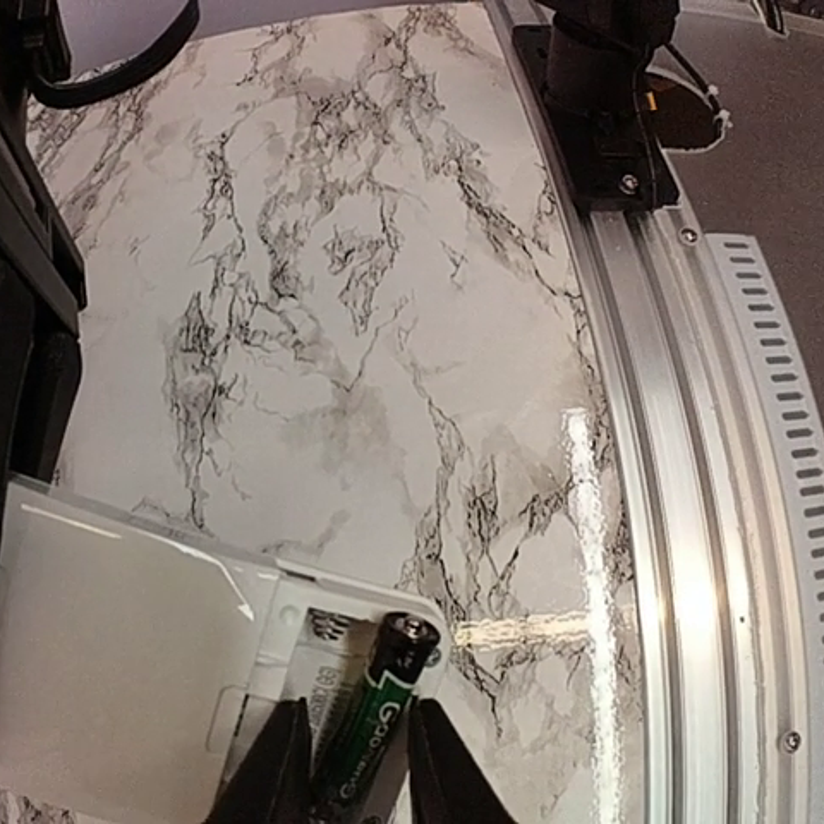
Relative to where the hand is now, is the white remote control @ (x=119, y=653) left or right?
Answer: left
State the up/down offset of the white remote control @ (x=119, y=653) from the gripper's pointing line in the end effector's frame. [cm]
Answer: up: 2.1 cm
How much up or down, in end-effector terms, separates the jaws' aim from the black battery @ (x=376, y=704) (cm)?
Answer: up: 0.9 cm
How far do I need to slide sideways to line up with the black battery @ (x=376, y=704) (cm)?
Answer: right: 0.3 cm
